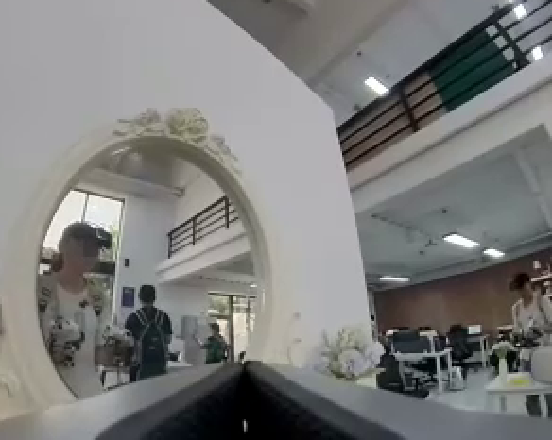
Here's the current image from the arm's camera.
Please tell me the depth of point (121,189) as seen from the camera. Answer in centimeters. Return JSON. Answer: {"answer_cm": 50.6}
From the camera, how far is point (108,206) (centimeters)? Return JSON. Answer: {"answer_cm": 47.7}
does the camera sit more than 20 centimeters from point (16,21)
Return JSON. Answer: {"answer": true}
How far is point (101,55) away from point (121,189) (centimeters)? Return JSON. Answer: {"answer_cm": 37.3}
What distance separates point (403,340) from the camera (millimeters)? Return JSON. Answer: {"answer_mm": 4991}
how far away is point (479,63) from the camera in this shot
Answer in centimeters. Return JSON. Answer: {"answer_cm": 235.7}
